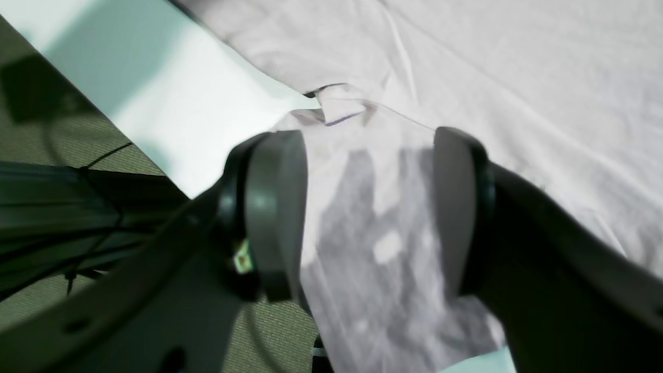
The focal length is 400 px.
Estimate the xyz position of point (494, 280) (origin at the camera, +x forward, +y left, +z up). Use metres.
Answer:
(0.089, -0.037, -0.021)

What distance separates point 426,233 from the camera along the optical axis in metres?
0.229

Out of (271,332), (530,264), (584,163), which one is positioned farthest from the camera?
(271,332)

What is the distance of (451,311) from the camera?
0.743ft

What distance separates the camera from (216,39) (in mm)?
250

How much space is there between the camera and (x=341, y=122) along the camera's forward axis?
23.7 centimetres

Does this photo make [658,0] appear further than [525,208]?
Yes

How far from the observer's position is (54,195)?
302mm

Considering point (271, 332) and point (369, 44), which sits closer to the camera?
point (369, 44)

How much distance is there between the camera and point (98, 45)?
255mm

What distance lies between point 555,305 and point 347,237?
0.553 ft

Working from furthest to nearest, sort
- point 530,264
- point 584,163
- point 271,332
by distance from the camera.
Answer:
point 271,332 > point 584,163 > point 530,264

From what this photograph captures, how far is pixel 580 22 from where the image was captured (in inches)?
8.93

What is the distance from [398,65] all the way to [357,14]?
4.0 cm

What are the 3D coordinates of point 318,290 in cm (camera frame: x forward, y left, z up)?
(23.3, 0.7, -5.9)

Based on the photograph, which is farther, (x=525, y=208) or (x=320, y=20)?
(x=320, y=20)

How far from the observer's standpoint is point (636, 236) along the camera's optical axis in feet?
0.692

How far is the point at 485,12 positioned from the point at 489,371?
0.213 metres

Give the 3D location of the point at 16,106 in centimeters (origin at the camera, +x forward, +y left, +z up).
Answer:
(109.1, 80.5, 20.7)

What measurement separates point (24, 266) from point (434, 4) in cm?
30.7

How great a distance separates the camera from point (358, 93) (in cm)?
23.8

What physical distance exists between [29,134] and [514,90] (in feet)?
4.053

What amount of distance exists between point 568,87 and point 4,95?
1318 millimetres
